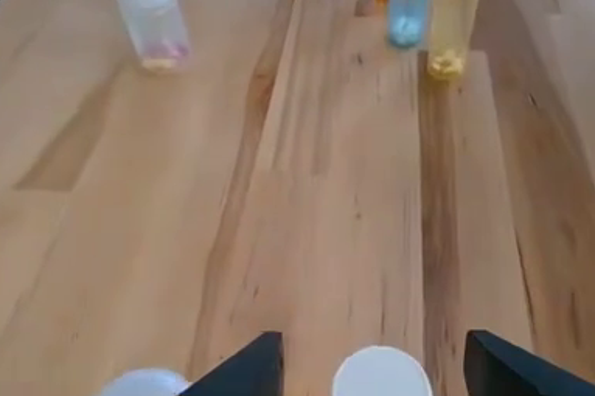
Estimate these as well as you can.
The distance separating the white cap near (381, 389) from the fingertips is 26 mm.
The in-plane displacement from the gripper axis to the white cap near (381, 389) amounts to 1 mm to the right and 21 mm down.
